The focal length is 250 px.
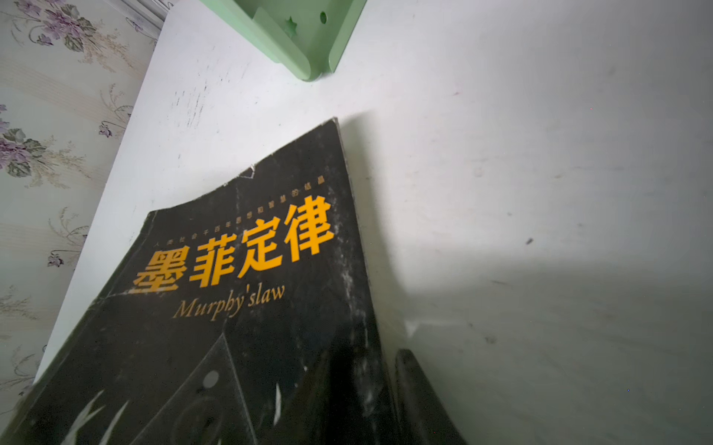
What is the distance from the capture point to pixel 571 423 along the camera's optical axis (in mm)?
70

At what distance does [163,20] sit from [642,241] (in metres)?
0.758

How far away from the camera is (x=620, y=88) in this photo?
80 millimetres

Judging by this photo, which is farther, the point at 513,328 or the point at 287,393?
the point at 287,393

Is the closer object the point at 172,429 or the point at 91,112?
the point at 172,429

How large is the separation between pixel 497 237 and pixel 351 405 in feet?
0.247

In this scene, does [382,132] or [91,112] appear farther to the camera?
[91,112]

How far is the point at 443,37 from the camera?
0.401ft

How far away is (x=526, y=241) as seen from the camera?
0.085 m

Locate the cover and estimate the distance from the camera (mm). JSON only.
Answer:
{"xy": [230, 308], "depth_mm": 135}

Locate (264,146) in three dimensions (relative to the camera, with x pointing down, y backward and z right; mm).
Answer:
(-52, -187, -73)

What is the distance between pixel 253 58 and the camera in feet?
0.764

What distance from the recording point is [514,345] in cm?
8.0

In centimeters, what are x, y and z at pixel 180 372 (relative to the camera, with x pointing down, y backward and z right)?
(7.6, -13.2, -9.6)

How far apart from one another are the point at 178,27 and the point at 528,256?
58.2cm

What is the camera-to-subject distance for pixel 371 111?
5.36 inches

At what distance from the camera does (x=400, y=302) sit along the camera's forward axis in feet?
0.340

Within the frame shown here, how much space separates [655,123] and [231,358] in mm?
181
